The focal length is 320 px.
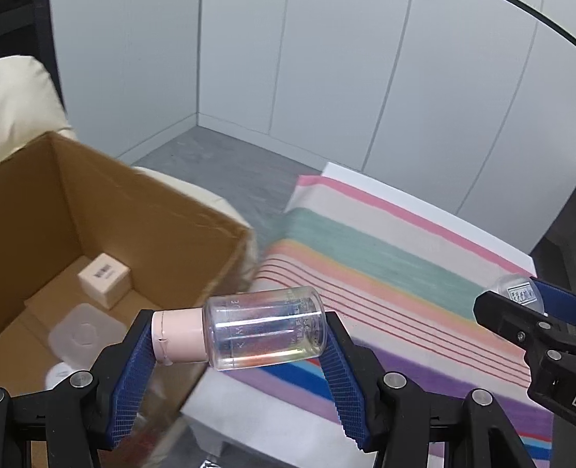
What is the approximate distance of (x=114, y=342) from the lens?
0.306 m

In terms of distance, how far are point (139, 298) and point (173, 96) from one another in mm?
1222

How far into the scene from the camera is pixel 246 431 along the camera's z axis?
0.896 feet

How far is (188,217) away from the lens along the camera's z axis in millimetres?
259

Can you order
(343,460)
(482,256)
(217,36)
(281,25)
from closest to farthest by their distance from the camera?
(343,460) < (482,256) < (281,25) < (217,36)

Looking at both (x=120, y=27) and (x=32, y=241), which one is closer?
(x=32, y=241)

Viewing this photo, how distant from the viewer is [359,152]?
4.298ft

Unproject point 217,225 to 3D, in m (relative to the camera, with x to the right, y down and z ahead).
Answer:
(-0.056, -0.007, 0.248)

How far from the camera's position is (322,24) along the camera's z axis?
3.356 ft

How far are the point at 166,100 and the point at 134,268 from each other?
1.183 m

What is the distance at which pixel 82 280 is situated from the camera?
0.340 m

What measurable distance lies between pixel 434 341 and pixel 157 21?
1357 millimetres

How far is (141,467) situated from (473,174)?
53.29 inches

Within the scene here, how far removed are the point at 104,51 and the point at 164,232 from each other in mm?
987

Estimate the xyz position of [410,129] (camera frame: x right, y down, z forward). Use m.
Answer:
(0.495, -0.405, 1.144)

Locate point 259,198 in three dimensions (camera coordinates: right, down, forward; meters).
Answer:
(-0.112, -0.141, 1.248)

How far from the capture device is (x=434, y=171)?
1.199m

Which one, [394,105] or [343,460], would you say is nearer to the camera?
[343,460]

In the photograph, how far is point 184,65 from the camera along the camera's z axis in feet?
4.163

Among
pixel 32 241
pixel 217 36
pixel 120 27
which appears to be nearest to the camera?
pixel 32 241

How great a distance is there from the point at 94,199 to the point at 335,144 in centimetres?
116.5

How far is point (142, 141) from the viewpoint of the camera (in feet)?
4.172

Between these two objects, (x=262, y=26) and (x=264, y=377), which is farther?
(x=262, y=26)
